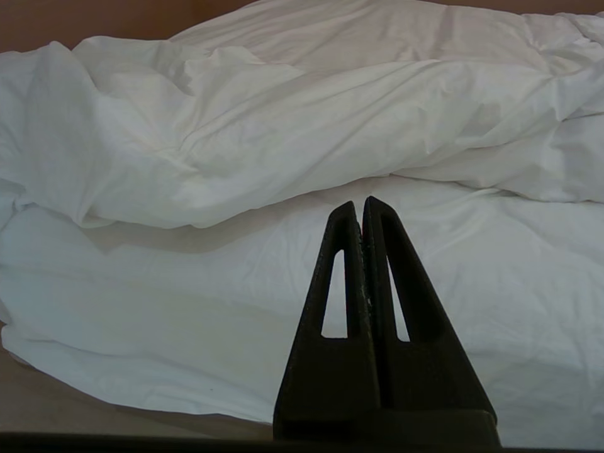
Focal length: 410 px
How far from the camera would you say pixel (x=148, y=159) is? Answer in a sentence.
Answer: I'd estimate 16.0 in.
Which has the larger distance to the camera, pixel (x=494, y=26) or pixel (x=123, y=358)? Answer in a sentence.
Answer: Pixel (x=494, y=26) is deeper.
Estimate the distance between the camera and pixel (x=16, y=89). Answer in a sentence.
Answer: The camera is 22.7 in from pixel (x=16, y=89).
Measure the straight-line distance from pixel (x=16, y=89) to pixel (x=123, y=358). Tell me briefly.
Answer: Roughly 16.1 in in a straight line.
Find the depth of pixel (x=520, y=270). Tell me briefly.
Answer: Looks like 19.2 in.
